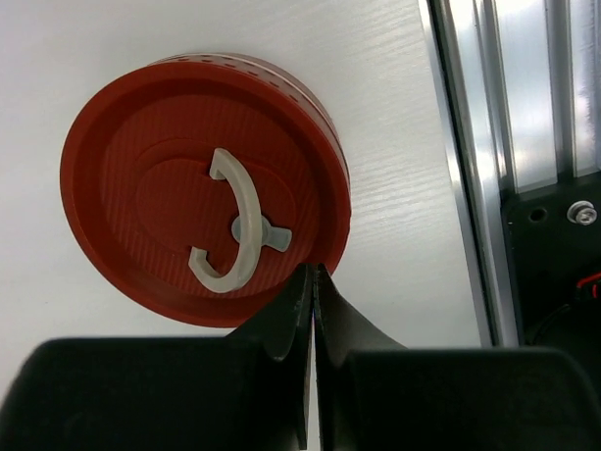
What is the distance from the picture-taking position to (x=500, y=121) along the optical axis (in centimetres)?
18.9

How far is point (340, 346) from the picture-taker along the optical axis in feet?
0.238

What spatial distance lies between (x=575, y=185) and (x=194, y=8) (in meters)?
0.210

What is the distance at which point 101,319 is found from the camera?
0.865 ft

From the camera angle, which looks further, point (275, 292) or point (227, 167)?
point (275, 292)

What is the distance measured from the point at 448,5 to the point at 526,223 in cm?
12.0

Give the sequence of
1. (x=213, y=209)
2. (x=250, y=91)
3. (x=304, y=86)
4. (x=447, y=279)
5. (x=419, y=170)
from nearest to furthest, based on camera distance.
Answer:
1. (x=250, y=91)
2. (x=213, y=209)
3. (x=304, y=86)
4. (x=419, y=170)
5. (x=447, y=279)

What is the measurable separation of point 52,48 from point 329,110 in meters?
0.138

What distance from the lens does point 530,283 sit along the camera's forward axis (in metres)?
0.224

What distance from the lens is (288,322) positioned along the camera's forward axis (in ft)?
0.291

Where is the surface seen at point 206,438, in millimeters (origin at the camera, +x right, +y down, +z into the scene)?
(-7, 17, 30)

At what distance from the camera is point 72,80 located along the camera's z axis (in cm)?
19.2

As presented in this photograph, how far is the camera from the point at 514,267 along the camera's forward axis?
8.68 inches

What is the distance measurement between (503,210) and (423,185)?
1.91 inches

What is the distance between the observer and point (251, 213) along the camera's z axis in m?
0.133

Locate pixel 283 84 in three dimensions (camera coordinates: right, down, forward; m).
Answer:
(-0.006, -0.053, 0.143)

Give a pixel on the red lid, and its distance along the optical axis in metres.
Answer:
(137, 165), 0.150 metres
